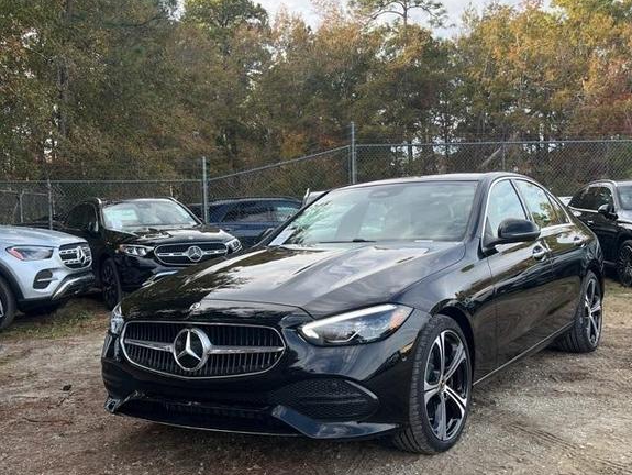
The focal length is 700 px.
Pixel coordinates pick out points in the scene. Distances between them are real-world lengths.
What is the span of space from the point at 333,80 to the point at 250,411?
31.3 meters

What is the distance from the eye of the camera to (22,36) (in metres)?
21.4

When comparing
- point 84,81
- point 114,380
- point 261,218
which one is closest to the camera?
point 114,380

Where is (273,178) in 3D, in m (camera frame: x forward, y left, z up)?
(17.67, 1.06, 1.45)

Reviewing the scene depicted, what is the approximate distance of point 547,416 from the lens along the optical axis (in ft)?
13.7

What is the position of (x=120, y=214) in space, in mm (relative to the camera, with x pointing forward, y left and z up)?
(10209, 2802, 311)

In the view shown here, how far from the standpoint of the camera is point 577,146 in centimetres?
1688

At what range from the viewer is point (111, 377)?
3.76 metres

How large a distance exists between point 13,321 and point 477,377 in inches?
263

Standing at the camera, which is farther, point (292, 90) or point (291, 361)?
point (292, 90)

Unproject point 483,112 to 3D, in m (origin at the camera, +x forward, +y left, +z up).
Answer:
(32.63, -7.80, 5.79)

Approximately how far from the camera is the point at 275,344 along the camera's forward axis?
3.23 meters

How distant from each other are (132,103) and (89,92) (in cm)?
158

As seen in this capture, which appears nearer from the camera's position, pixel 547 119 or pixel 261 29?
pixel 547 119

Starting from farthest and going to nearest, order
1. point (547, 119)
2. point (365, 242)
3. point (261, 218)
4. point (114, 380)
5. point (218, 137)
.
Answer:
point (218, 137), point (547, 119), point (261, 218), point (365, 242), point (114, 380)

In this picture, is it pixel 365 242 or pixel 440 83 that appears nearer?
pixel 365 242

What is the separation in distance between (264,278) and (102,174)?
74.1 feet

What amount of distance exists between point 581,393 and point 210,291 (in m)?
2.70

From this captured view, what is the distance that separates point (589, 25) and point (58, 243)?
30.1 m

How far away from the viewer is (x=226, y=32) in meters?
44.3

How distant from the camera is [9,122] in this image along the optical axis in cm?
1835

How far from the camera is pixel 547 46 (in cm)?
3151

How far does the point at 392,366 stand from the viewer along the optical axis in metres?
3.25
